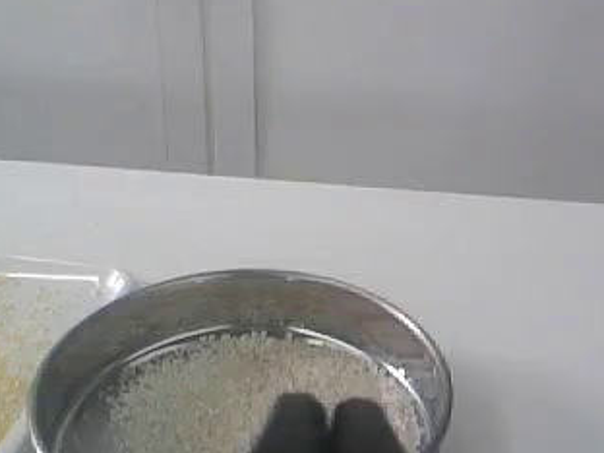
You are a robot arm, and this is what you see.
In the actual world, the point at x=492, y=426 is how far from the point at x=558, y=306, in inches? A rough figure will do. 5 in
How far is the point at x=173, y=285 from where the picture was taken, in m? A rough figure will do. 0.56 m
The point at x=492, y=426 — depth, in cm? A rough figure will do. 51 cm
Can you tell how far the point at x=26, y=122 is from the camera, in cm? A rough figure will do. 122 cm
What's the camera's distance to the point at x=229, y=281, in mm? 568 mm
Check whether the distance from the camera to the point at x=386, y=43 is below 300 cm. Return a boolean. True
